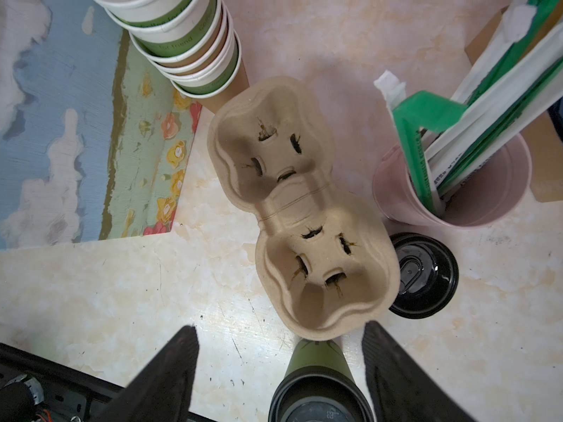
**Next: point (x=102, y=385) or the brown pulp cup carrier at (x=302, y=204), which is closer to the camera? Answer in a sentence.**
From the camera's viewpoint, the closer of point (x=102, y=385) and the brown pulp cup carrier at (x=302, y=204) is the brown pulp cup carrier at (x=302, y=204).

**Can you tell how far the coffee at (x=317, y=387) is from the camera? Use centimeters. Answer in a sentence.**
The coffee at (x=317, y=387) has a depth from the camera of 20.2 cm.

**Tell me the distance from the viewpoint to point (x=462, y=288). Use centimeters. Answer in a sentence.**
From the viewpoint of this photo, point (x=462, y=288) is 29.5 cm away.

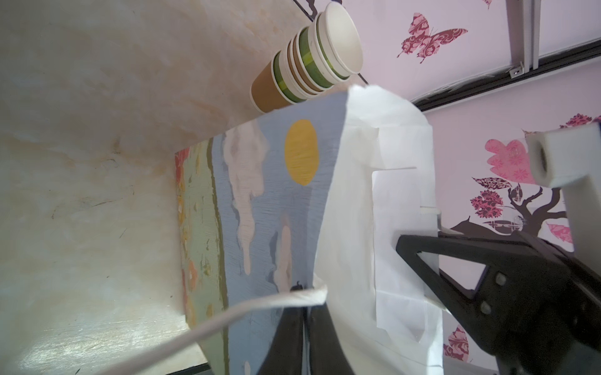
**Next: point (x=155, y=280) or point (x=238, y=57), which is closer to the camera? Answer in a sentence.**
From the camera's viewpoint, the closer of point (x=155, y=280) and point (x=238, y=57) is point (x=155, y=280).

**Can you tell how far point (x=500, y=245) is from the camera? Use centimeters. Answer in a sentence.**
Point (x=500, y=245) has a depth from the camera of 13.9 cm.

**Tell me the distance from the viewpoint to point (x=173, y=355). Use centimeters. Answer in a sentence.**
From the viewpoint of this photo, point (x=173, y=355) is 26.4 cm away.

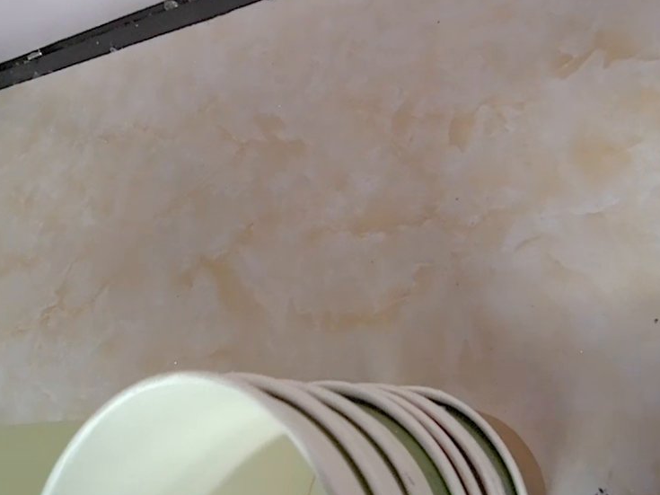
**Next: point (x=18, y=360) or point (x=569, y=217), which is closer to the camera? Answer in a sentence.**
From the camera's viewpoint, the closer of point (x=18, y=360) and point (x=569, y=217) is point (x=569, y=217).

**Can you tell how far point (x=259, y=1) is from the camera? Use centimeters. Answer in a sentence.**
Point (x=259, y=1) has a depth from the camera of 43.2 cm.

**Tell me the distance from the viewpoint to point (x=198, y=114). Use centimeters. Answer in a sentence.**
From the viewpoint of this photo, point (x=198, y=114) is 44.2 cm away.

